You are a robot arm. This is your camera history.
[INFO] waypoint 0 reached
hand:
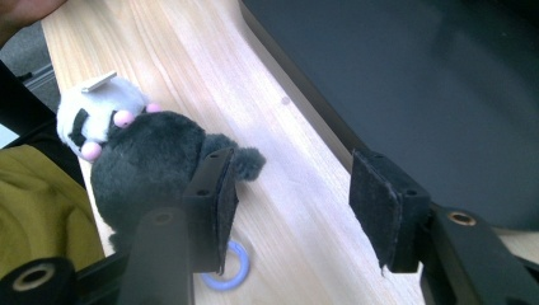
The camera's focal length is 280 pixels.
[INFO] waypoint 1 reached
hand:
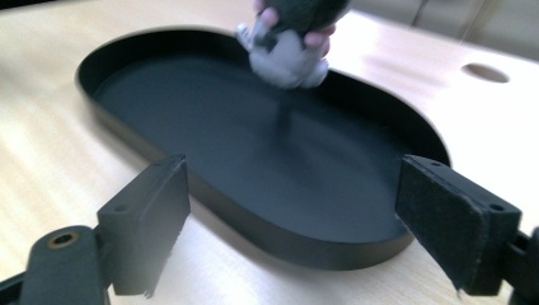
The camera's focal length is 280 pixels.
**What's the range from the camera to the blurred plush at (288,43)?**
Roughly 18 cm.

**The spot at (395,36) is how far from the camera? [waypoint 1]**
41 cm or so.

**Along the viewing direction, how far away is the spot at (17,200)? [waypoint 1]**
Estimated at 16 cm.

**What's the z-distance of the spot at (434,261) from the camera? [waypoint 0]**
It's roughly 6 cm from the lens.

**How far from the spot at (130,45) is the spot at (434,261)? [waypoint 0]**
Just about 26 cm.

